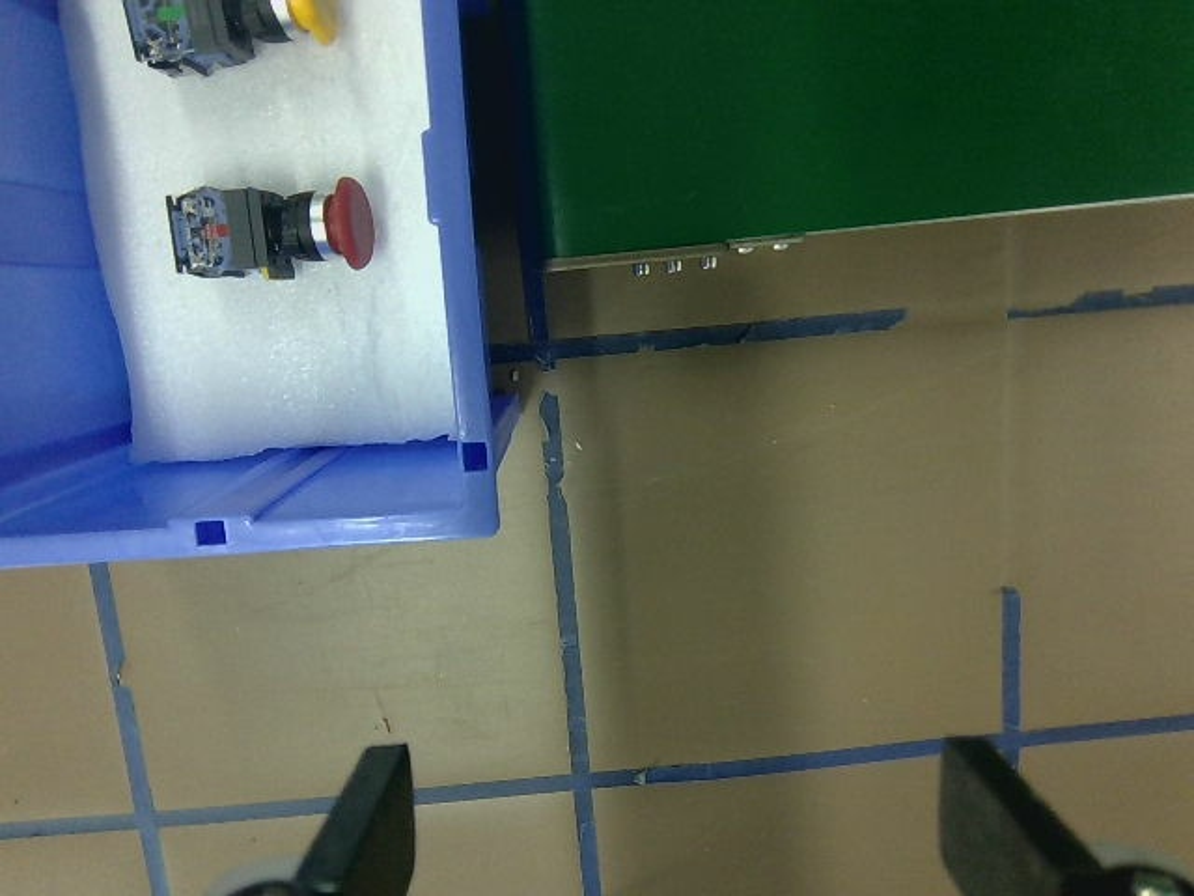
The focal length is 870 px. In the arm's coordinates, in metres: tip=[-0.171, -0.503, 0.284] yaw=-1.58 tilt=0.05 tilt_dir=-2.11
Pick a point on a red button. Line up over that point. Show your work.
Red button: pixel (346, 221)
Going straight down, the gripper lands at: (606, 485)
Error right in the image ≈ -0.108 m
Error up in the image ≈ 0.128 m
Image right, in the arm's axes = (cos(yaw), sin(yaw)) = (cos(-1.58), sin(-1.58)) = (-0.009, -1.000)
Image up, in the arm's axes = (-sin(yaw), cos(yaw)) = (1.000, -0.009)
Move = error right × image right + error up × image up = -0.108 × (-0.009, -1.000) + 0.128 × (1.000, -0.009) = (0.129, 0.107) m
New position = tip + move = (-0.171, -0.503) + (0.129, 0.107) = (-0.042, -0.396) m
Length of the move = √(0.129² + 0.107²) = 0.168 m
Lined up before the move (within 0.02 m)? 0.168 ≥ 0.02, so no
